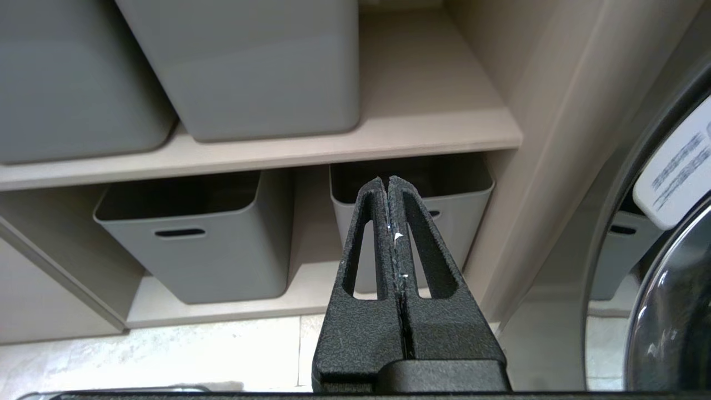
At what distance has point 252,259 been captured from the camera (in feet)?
2.103

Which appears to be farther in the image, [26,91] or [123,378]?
[123,378]

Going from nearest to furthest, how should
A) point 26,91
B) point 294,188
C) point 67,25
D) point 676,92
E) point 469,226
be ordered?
point 676,92 < point 67,25 < point 26,91 < point 469,226 < point 294,188

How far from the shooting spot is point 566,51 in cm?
35.4

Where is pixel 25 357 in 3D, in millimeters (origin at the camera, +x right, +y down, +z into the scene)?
(-684, 322, 746)

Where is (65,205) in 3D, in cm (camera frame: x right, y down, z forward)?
(-48.8, 0.5, 60.4)

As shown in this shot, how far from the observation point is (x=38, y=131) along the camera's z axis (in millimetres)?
428

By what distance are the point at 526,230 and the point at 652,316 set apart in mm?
250

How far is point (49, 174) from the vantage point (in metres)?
0.457

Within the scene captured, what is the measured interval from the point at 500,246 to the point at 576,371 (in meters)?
0.220

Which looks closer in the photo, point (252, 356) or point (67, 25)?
point (67, 25)

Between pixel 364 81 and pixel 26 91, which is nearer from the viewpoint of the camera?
pixel 26 91

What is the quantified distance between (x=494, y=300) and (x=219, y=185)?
683 mm

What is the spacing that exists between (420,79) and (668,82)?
352 millimetres

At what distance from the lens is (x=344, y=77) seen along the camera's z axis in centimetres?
41.1

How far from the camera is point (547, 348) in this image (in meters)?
0.436

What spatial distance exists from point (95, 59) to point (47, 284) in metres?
0.433

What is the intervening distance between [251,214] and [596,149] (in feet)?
1.521

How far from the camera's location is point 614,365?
31.8cm

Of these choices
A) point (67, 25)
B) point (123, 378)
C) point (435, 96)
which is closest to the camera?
point (67, 25)

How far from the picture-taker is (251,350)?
2.411 feet

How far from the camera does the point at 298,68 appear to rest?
39.8 centimetres

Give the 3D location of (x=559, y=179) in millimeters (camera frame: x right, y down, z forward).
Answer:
(249, -28, 438)
